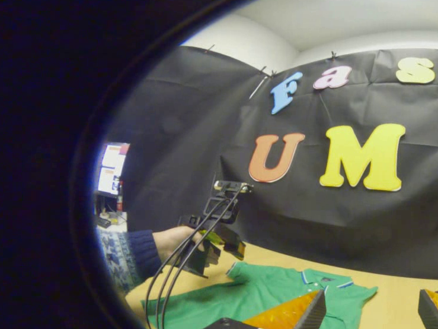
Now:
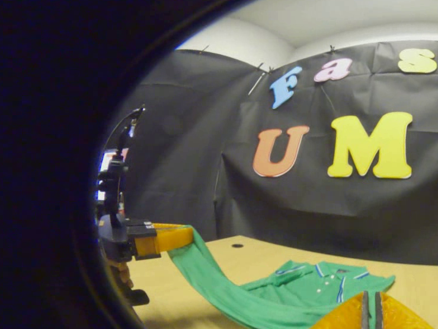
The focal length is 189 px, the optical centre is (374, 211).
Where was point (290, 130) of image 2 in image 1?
[286, 137]
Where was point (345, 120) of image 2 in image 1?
[340, 130]
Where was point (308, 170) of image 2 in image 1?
[301, 177]
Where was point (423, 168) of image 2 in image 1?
[413, 181]
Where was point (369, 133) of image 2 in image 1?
[362, 144]
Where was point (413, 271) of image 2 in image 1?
[397, 282]
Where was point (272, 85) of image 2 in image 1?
[273, 90]
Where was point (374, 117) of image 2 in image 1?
[368, 128]
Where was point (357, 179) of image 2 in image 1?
[348, 190]
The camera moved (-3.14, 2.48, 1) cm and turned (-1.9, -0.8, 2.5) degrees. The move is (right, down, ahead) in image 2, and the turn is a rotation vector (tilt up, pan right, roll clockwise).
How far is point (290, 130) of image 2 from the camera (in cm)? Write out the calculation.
Same point in image 1: (286, 137)
Lens distortion: too large to triangulate
Estimated depth ≈ 78.1 cm
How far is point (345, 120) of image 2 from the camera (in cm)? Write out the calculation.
Same point in image 1: (340, 130)
Lens distortion: too large to triangulate
Estimated depth ≈ 71.6 cm
